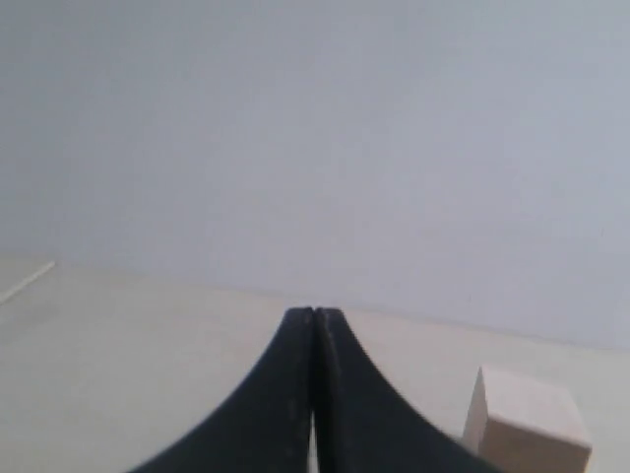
the point at (627, 432) vs the pale cube at (527, 424) farther = point at (627, 432)
Euclidean distance the point at (380, 352) to the pale cube at (527, 424) (cm) = 23.9
the point at (468, 157) to the point at (153, 385) straight line (cm) = 46.7
distance camera to the point at (380, 352) (cm) = 60.9
the point at (153, 385) depth value (cm) = 48.5
range to the point at (33, 196) (cm) = 68.1
